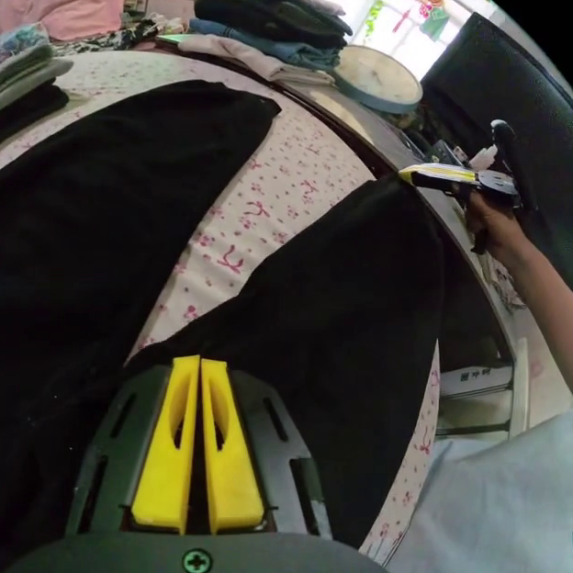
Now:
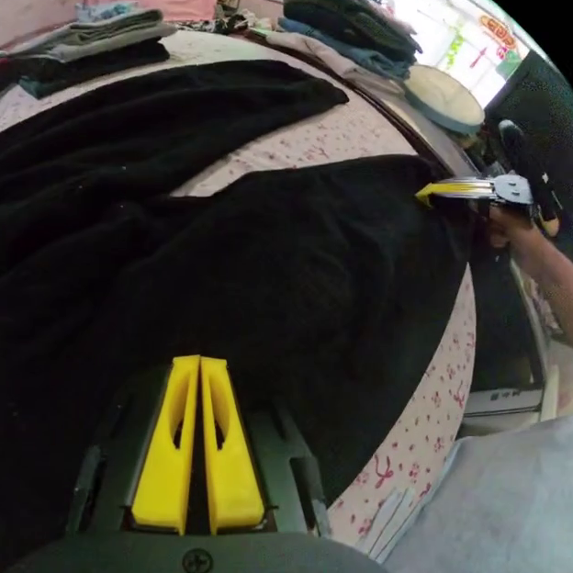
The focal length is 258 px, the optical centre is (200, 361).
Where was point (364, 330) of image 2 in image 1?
[324, 447]
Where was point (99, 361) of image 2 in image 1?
hidden
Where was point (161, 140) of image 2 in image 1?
[70, 268]
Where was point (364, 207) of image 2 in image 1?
[316, 288]
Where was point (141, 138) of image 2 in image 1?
[46, 270]
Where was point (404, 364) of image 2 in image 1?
[367, 455]
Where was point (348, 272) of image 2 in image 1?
[305, 392]
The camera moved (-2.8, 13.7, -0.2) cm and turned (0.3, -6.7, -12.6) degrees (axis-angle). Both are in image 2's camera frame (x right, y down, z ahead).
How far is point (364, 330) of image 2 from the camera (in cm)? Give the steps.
In image 1: (324, 447)
Lens distortion: too large to triangulate
Depth ≈ 20.8 cm
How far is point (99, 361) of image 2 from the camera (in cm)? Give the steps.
In image 1: hidden, so can't triangulate
Depth ≈ 17.1 cm
